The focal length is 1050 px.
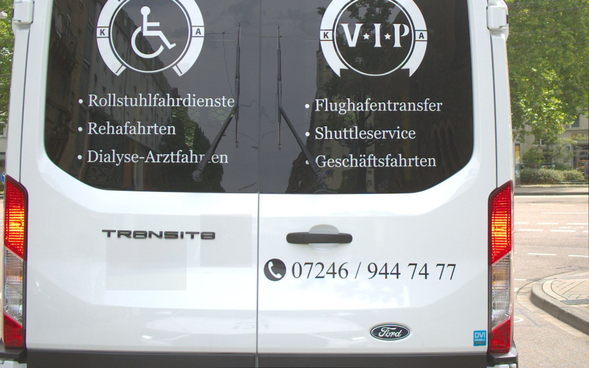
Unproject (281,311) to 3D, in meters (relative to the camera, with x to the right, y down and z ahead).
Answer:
(-0.04, 0.46, 3.72)

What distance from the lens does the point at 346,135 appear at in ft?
12.4

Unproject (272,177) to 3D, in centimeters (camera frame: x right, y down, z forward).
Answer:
(-7, -1, 377)

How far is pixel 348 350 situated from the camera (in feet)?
12.2

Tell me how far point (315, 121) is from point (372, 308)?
698 millimetres

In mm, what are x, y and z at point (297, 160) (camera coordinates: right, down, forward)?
(18, -70, 3792)

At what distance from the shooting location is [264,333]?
3735 millimetres

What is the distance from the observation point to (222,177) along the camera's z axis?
3.79m

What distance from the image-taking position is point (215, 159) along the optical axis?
3689 millimetres

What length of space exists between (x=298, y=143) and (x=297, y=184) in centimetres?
14

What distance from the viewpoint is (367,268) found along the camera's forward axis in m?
3.75

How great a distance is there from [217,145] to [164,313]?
621 mm

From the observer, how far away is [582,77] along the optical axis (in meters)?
59.5

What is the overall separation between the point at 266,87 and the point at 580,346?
6.04 metres

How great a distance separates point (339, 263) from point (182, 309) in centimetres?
59

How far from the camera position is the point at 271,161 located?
3.84 meters

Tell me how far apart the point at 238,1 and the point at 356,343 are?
4.31ft

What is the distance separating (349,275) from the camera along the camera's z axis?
3761mm
